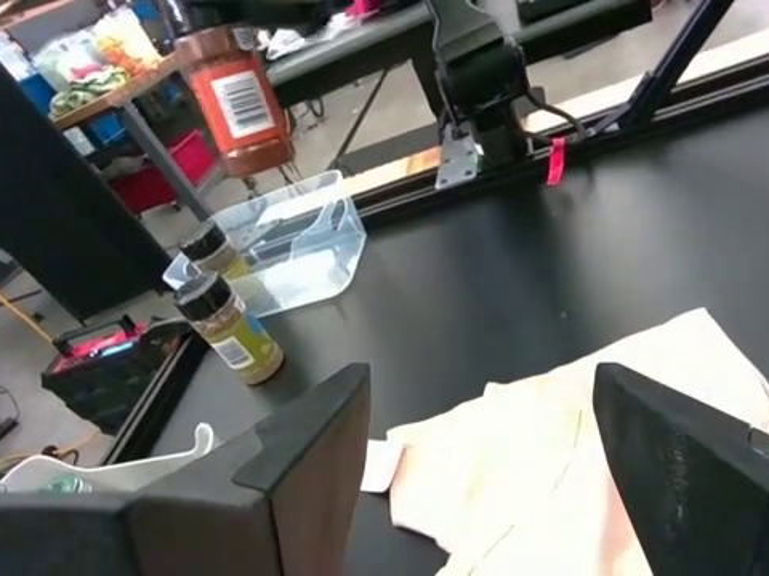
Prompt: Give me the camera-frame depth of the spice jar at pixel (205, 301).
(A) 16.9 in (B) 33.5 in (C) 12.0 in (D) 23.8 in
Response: A

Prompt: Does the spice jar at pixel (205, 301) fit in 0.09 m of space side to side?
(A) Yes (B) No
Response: A

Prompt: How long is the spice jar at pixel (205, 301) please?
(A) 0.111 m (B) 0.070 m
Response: A

